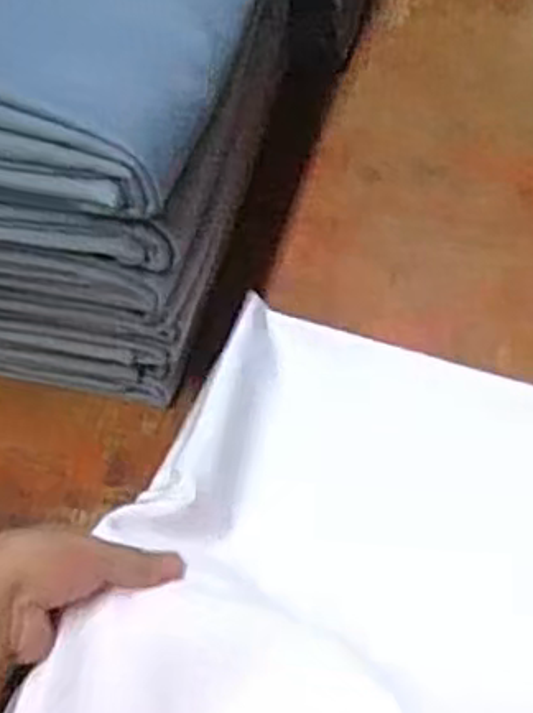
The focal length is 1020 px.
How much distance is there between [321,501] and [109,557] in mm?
149

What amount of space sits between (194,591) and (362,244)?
34.2 centimetres

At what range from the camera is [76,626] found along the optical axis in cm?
53.8

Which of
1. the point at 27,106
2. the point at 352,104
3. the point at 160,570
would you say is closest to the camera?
the point at 27,106

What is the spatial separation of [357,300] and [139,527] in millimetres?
272

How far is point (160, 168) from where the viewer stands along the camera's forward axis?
526mm

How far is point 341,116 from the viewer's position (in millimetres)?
901

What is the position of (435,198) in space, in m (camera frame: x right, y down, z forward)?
(0.137, -0.129, 0.839)

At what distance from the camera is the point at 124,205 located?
1.735 feet

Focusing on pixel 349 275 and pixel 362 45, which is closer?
pixel 349 275

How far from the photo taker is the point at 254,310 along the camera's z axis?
28.82 inches

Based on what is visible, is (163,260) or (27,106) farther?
(163,260)

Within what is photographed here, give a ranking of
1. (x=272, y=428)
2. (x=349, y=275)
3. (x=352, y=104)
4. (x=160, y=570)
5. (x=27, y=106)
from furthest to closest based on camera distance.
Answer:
(x=352, y=104) > (x=349, y=275) > (x=272, y=428) > (x=160, y=570) > (x=27, y=106)

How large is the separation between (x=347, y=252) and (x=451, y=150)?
149 millimetres

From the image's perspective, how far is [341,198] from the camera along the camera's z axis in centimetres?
83.6

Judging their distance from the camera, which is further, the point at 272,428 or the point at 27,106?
the point at 272,428

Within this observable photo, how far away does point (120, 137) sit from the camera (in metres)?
0.506

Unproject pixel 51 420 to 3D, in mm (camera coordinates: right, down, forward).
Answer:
(-153, 46, 723)

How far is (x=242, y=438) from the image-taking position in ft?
2.160

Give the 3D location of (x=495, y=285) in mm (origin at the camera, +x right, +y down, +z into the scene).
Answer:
(173, -54, 785)

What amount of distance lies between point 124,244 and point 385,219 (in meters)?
0.321

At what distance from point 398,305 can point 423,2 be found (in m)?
0.408

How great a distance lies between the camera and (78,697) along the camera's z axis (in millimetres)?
531
